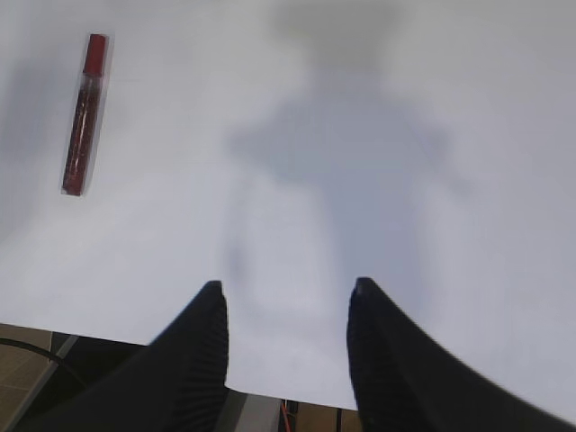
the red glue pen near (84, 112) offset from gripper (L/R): left by 155 mm
